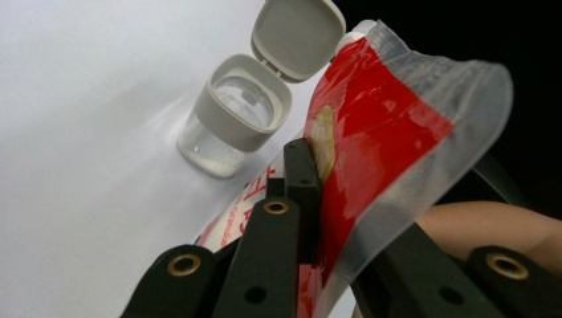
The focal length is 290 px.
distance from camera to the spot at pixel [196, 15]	16.0 inches
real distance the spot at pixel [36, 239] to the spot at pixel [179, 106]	7.0 inches
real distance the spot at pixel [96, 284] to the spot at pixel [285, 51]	9.9 inches
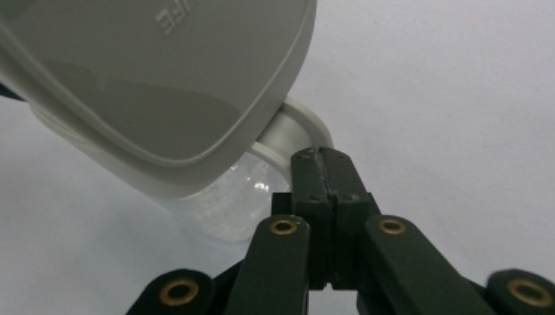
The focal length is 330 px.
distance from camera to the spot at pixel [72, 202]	8.9 inches
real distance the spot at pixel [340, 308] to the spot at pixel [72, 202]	7.5 inches
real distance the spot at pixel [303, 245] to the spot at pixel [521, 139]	6.7 inches
